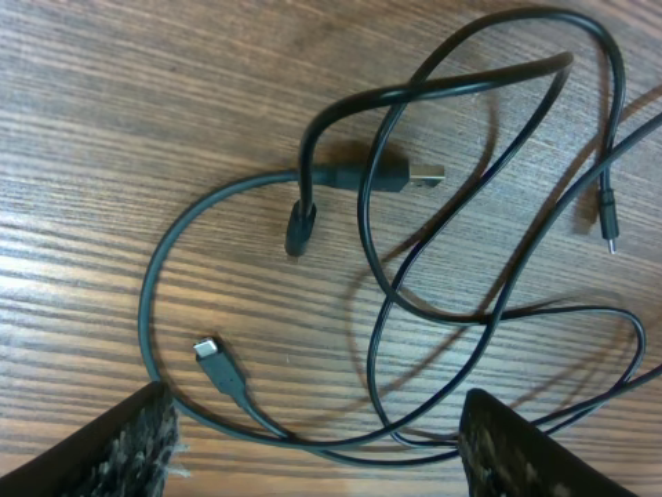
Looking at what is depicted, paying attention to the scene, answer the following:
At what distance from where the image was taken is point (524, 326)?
8.71 inches

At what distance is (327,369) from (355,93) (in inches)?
4.70

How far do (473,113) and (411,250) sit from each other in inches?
2.22

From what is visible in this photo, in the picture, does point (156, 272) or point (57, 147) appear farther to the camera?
point (156, 272)

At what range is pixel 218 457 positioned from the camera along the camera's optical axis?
213 millimetres

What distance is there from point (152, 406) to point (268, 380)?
0.118 metres

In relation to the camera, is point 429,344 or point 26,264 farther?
point 429,344

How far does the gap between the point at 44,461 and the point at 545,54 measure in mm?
179

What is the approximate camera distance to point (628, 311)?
0.770 feet

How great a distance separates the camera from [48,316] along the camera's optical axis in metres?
0.158

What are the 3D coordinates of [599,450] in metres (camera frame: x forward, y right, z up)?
(0.297, 0.178, -0.134)

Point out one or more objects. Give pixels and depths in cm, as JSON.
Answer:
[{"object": "small plug", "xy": [213, 356], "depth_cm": 17.8}, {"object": "metal USB plug", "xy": [422, 176], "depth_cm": 16.6}, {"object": "tiny plug", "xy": [606, 221], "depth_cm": 19.3}]

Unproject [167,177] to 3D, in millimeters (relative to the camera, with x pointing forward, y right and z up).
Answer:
(145, -53, 23)

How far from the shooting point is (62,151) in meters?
0.133

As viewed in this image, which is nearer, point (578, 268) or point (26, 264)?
point (26, 264)

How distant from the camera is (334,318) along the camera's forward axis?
0.189 m

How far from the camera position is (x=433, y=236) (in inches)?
7.08

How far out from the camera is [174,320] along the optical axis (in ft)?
0.561
